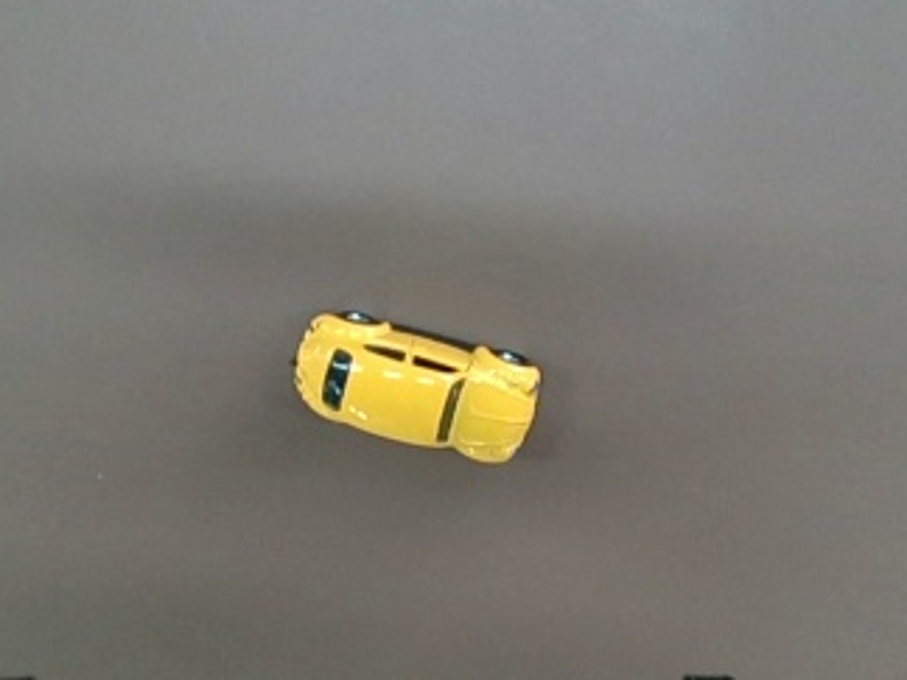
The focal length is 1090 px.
Looking at the yellow beetle car at (396,381), how wide is it?
Answer: 0.049 m
How long is the yellow beetle car at (396,381) at its longest point?
Answer: 0.104 m
